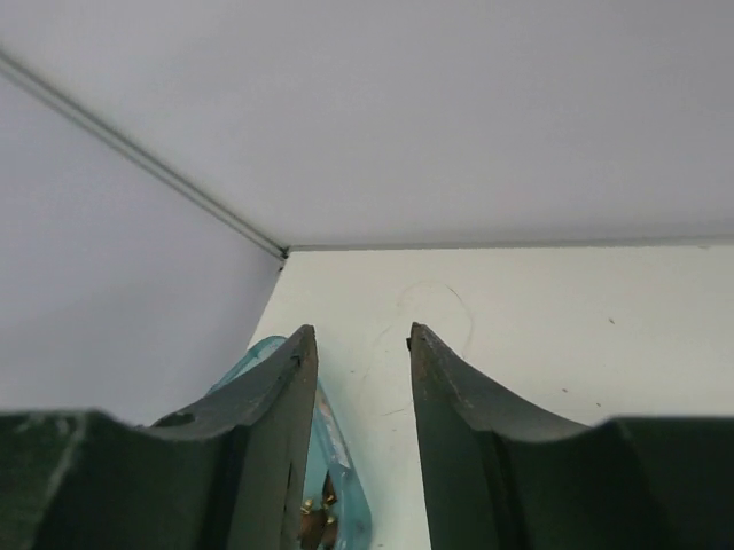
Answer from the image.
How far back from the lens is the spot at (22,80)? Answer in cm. 65.6 centimetres
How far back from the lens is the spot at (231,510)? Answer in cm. 6.0 centimetres
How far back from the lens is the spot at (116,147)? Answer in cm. 75.2 centimetres
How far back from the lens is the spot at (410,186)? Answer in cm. 57.8 centimetres
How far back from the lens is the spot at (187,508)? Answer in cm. 5.0 centimetres
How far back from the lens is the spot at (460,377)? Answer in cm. 9.7 centimetres
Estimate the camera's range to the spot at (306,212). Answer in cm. 76.8 centimetres
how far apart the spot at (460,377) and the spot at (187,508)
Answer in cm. 6.2 centimetres
